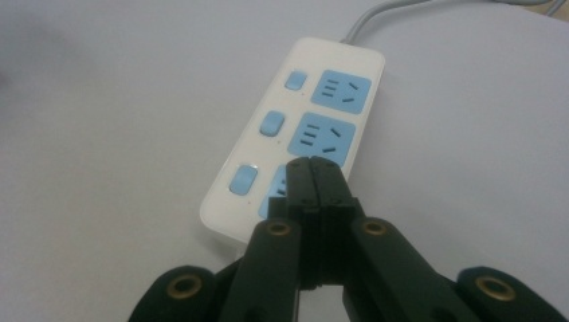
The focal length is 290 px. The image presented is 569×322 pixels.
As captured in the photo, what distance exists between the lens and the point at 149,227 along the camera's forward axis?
7.25 inches

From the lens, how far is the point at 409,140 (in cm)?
21.0

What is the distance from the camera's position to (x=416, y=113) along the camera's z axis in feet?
0.729

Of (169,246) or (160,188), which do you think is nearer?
(169,246)

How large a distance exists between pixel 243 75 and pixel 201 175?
0.099 m

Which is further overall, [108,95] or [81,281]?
[108,95]

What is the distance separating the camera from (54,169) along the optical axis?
21.0cm

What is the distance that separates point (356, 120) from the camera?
184 mm

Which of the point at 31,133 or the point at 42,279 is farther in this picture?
the point at 31,133

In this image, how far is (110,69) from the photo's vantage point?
0.263 m

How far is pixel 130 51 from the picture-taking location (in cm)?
27.5

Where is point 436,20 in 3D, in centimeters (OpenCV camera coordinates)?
(14.8, -13.5, 28.0)

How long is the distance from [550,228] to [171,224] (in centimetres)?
23.1

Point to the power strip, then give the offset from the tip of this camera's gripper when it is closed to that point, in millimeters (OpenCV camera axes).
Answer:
[295, 126], offset (-1, -28, 72)

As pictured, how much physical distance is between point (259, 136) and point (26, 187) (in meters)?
0.170

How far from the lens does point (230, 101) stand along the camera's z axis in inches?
9.34

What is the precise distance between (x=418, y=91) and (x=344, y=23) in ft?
0.345

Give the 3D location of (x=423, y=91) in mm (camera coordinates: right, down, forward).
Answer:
(112, -55, 233)
